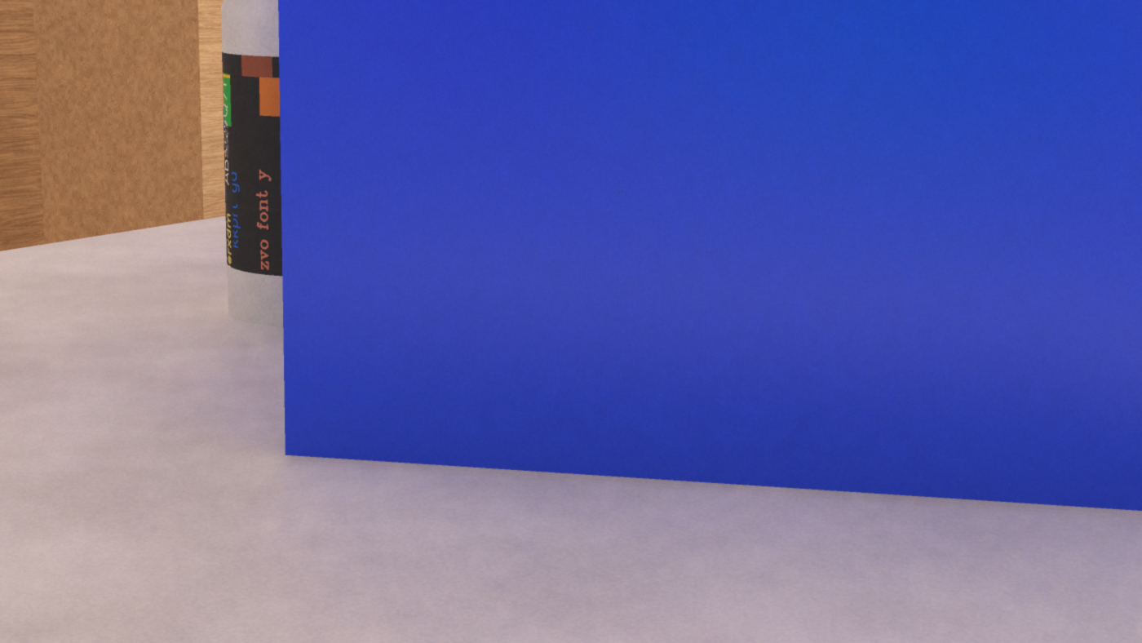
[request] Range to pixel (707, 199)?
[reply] around 0.314 meters
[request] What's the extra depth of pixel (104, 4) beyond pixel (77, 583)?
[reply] around 2.251 meters
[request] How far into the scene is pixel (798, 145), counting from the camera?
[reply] around 0.310 meters
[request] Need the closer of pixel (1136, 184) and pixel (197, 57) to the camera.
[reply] pixel (1136, 184)
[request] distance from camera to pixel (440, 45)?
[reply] around 0.315 meters
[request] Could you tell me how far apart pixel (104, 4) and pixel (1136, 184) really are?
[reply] around 2.420 meters
